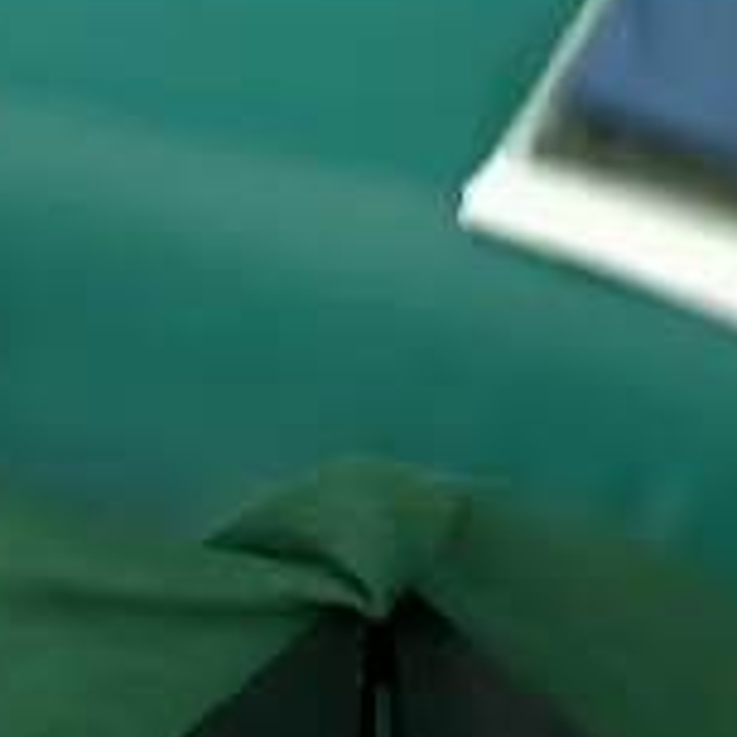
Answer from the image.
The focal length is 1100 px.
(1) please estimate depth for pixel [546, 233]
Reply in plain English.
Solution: Pixel [546, 233] sits about 604 millimeters away.
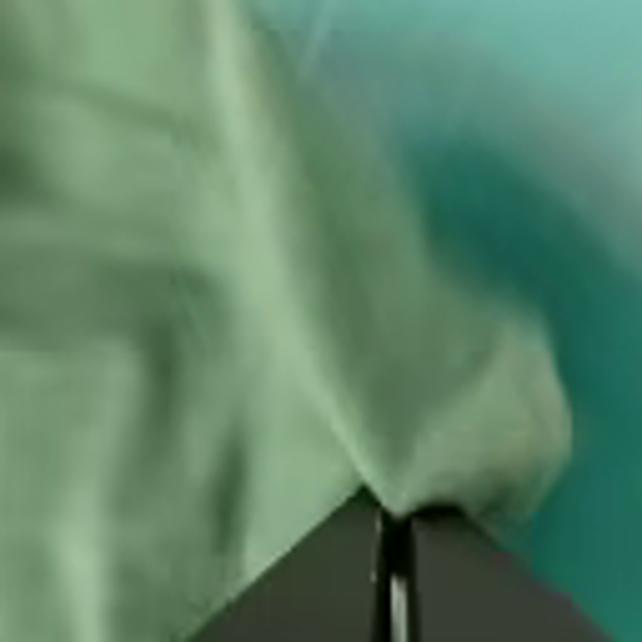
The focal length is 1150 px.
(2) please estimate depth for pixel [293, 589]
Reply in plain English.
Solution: Pixel [293, 589] sits about 127 millimeters away.
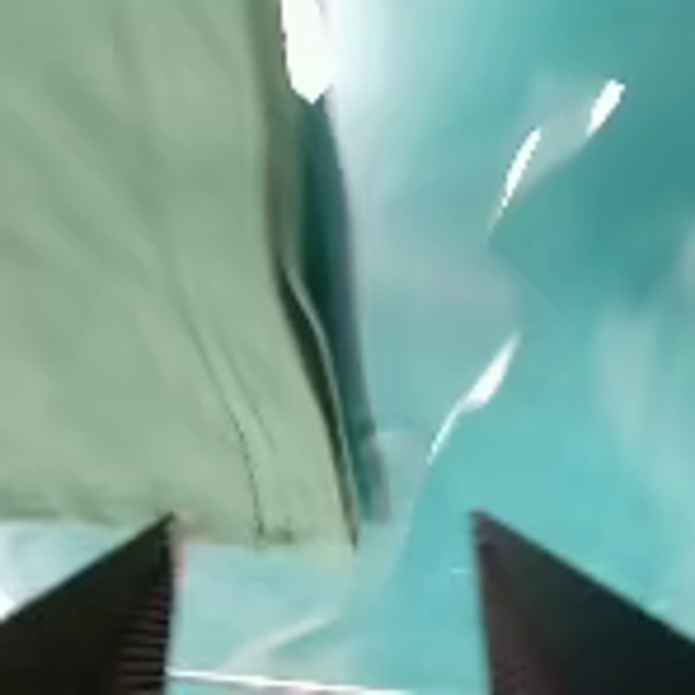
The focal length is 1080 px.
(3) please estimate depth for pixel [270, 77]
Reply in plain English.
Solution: Pixel [270, 77] sits about 171 millimeters away.
